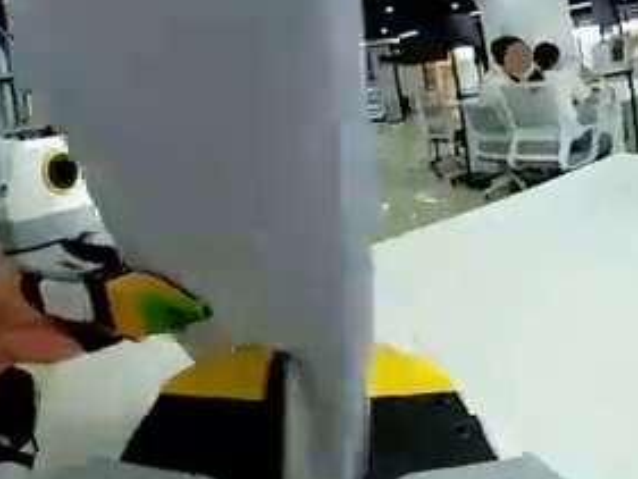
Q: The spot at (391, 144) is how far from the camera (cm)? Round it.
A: approximately 536 centimeters
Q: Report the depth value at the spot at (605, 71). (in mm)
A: approximately 2811 millimeters
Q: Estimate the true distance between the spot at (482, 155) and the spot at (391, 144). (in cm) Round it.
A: approximately 190 centimeters
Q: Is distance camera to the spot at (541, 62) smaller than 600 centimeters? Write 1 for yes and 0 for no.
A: 1
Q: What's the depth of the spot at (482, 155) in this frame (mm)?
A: approximately 3573 millimeters
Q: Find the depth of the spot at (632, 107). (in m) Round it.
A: approximately 2.96 meters
